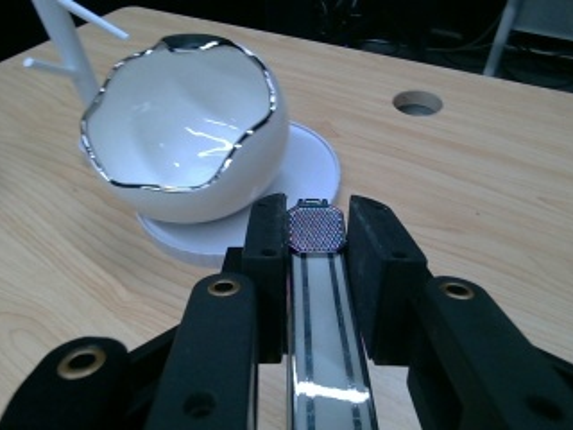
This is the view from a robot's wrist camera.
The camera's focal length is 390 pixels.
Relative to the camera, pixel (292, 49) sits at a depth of 0.504 m.
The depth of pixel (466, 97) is 0.402 m.
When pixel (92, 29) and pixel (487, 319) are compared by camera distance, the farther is pixel (92, 29).
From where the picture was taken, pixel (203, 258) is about 0.270 m away.
